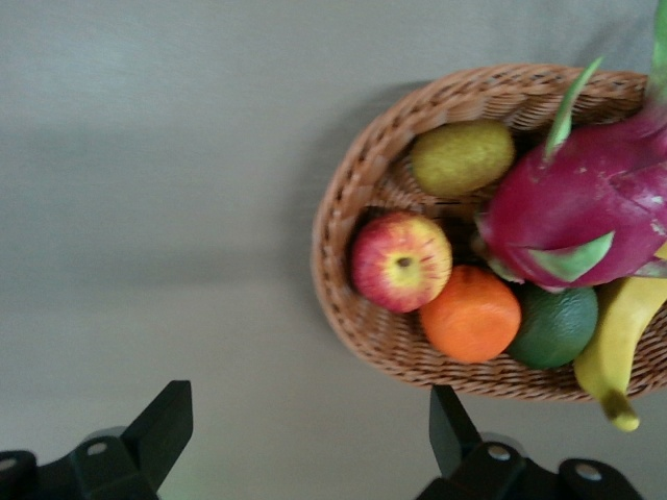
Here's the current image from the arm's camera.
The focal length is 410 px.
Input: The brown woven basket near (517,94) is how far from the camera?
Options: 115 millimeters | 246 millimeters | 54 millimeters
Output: 246 millimeters
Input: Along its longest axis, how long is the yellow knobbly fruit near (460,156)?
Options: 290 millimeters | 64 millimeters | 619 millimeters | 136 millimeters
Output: 64 millimeters
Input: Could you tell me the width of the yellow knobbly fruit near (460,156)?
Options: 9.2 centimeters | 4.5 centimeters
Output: 4.5 centimeters
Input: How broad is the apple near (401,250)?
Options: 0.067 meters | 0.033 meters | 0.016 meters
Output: 0.067 meters
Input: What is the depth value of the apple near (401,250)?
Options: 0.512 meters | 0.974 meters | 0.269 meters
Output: 0.269 meters
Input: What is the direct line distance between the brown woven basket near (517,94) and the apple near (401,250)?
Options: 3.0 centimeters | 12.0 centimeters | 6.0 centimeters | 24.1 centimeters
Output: 12.0 centimeters
